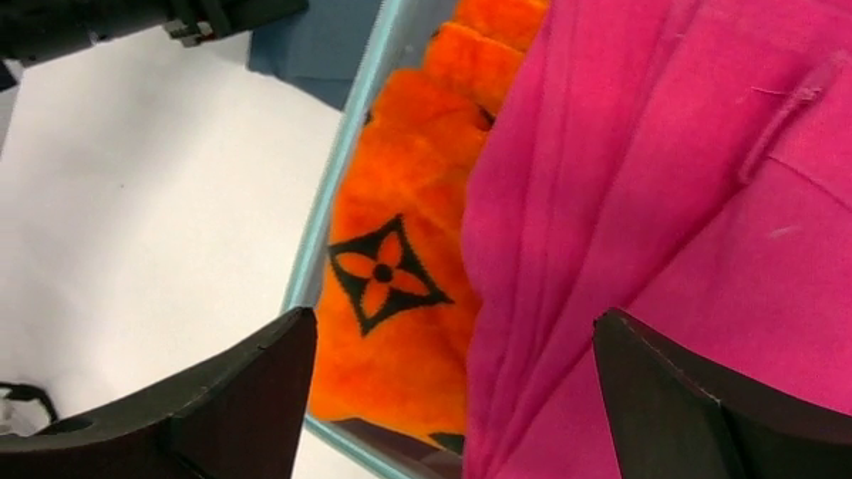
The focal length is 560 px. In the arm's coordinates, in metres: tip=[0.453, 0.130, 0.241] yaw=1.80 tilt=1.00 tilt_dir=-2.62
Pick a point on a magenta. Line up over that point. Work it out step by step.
Magenta: pixel (711, 174)
Spot straight below the gripper: (551, 304)
Gap right in the image ≈ 0.064 m
Gap up in the image ≈ 0.049 m
Image right, in the arm's axes = (cos(yaw), sin(yaw)) = (cos(1.80), sin(1.80)) = (-0.227, 0.974)
Image up, in the arm's axes = (-sin(yaw), cos(yaw)) = (-0.974, -0.227)
Move = gap right × image right + gap up × image up = 0.064 × (-0.227, 0.974) + 0.049 × (-0.974, -0.227) = (-0.062, 0.051) m
Goal = tip + move = (0.453, 0.130) + (-0.062, 0.051) = (0.391, 0.181) m
Length of the move = √((-0.062)² + 0.051²) = 0.080 m
Already lined up (within 0.02 m)? 0.080 ≥ 0.02, so no
